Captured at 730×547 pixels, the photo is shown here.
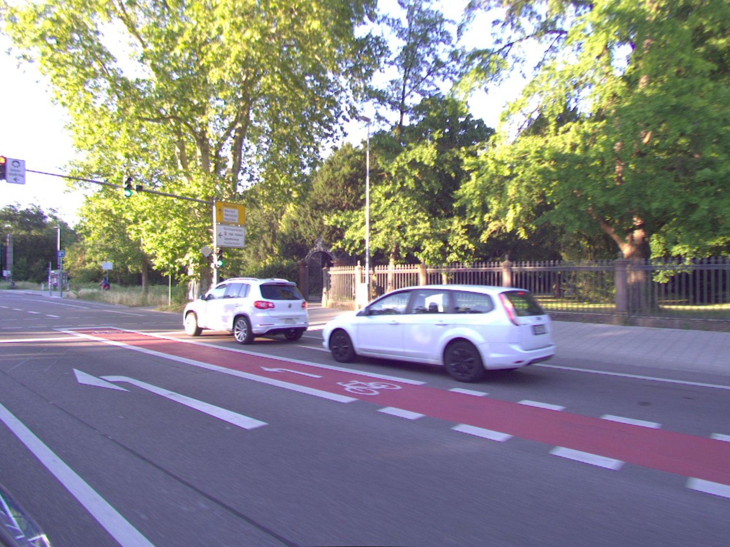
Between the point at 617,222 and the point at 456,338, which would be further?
the point at 617,222

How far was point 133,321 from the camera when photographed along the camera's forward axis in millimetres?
19059

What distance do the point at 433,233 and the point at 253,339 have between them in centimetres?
1224

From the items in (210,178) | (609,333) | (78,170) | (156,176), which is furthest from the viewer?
(156,176)

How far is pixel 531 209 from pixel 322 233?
27.1 meters

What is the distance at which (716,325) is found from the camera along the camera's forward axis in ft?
40.5

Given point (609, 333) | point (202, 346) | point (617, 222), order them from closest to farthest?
point (202, 346) < point (609, 333) < point (617, 222)

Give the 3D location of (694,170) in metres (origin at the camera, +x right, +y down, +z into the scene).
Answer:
(9.76, -2.97, 13.57)

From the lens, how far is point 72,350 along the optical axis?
32.9 ft

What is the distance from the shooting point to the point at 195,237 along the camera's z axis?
2266 centimetres

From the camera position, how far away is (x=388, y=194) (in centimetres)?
2319

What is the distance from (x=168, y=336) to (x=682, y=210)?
15926 mm

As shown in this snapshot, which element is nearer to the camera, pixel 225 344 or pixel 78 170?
pixel 225 344

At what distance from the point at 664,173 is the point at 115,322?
1960cm

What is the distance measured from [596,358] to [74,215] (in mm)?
33226

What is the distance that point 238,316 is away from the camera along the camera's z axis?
37.6ft

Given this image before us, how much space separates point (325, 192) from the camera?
4336 centimetres

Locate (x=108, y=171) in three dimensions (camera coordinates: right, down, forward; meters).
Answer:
(-18.60, -7.21, 32.85)

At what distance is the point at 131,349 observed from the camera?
33.7 feet

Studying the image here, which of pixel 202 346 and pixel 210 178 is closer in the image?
pixel 202 346

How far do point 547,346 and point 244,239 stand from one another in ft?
60.6

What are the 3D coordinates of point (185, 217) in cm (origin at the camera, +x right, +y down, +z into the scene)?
(-990, -299, 2490)

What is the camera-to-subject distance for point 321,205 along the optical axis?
51065 millimetres
